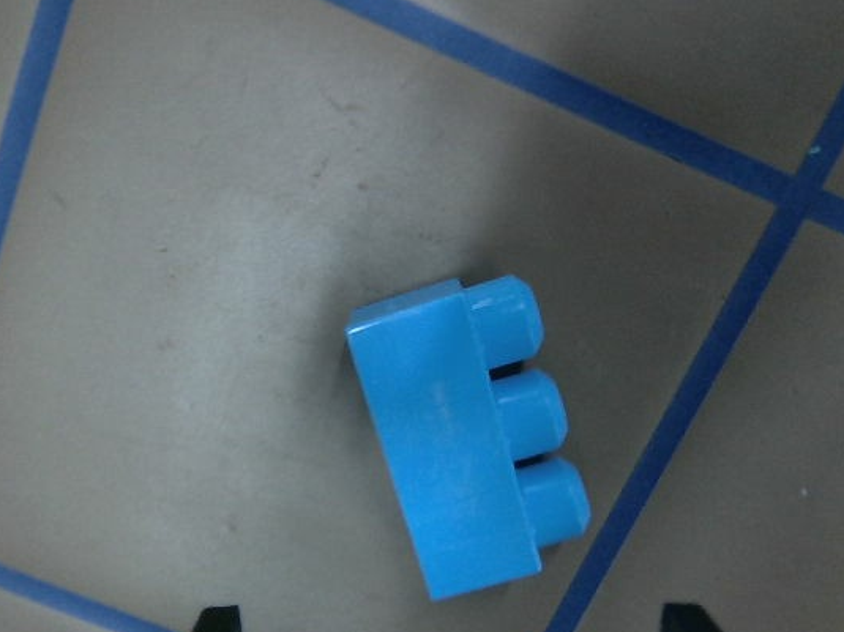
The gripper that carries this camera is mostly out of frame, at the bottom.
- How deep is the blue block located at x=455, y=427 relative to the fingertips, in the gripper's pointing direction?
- Roughly 2.7 inches.
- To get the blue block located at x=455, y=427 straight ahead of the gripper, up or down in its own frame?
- Up.
